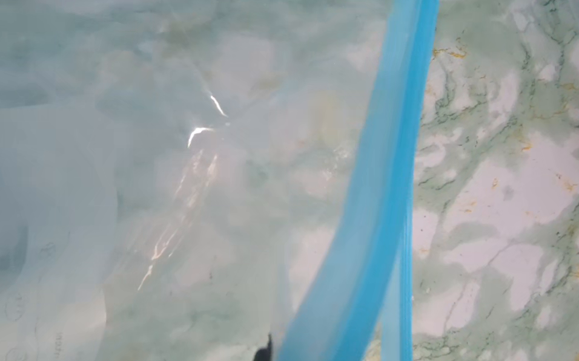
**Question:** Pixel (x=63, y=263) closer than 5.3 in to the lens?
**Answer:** No.

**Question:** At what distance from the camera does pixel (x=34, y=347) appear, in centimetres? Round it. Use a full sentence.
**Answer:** The z-distance from the camera to pixel (x=34, y=347) is 22 cm.

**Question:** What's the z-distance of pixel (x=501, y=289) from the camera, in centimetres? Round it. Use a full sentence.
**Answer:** Pixel (x=501, y=289) has a depth from the camera of 29 cm.

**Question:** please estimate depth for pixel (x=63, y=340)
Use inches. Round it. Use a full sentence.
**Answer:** The estimated depth of pixel (x=63, y=340) from the camera is 9 in.

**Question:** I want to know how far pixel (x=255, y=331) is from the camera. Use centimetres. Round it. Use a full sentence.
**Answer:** From the viewpoint of this photo, pixel (x=255, y=331) is 25 cm away.

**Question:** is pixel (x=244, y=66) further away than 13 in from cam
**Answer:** No.

